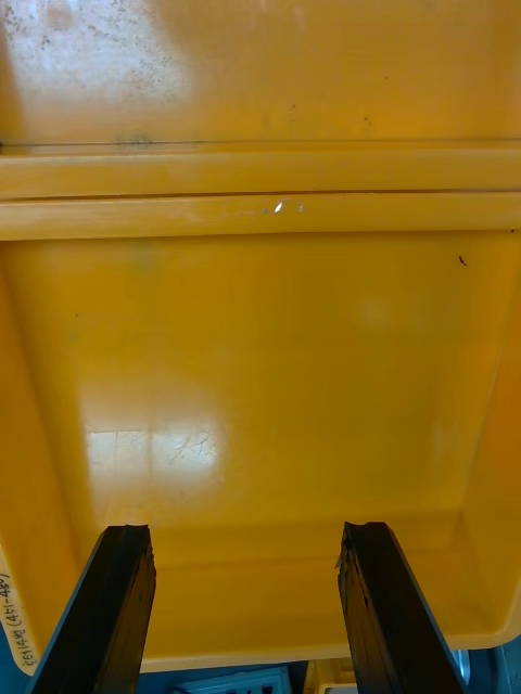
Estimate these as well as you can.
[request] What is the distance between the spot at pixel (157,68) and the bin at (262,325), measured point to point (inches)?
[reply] About 5.7 in apart.
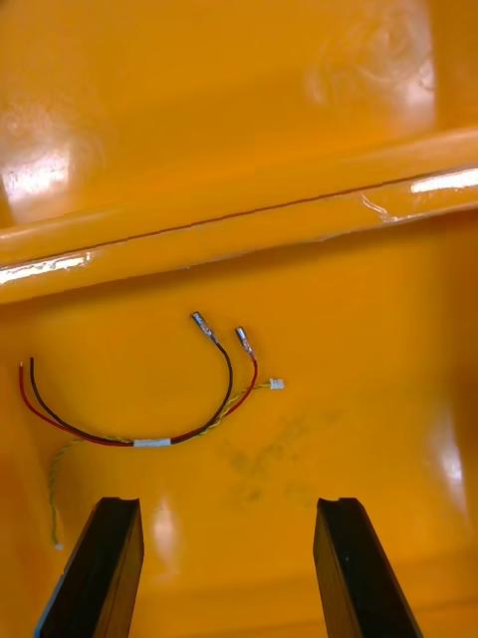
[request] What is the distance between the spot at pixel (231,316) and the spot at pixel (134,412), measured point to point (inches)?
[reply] About 3.5 in apart.
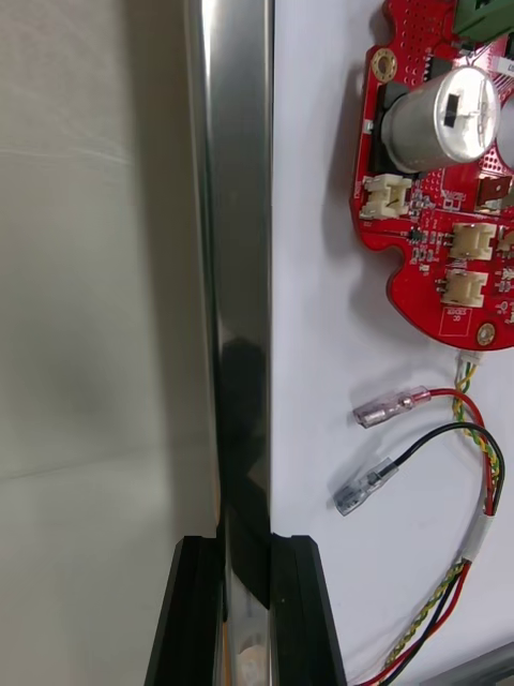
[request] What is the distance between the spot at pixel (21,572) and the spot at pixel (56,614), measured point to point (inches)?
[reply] About 0.8 in apart.
